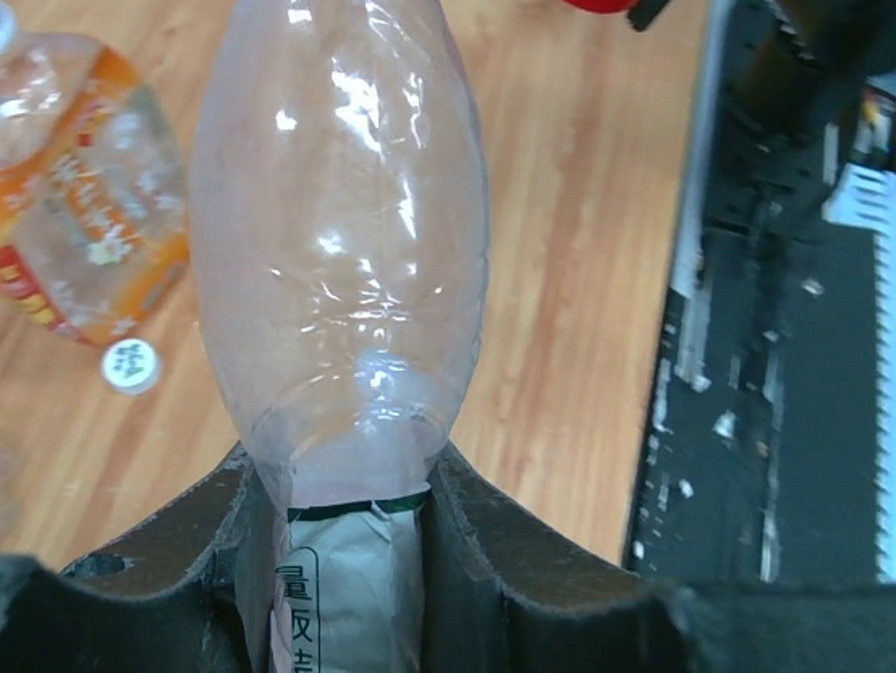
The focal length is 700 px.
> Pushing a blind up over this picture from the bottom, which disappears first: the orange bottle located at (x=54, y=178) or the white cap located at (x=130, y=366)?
the white cap
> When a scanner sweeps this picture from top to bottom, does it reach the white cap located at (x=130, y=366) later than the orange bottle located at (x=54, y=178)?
yes
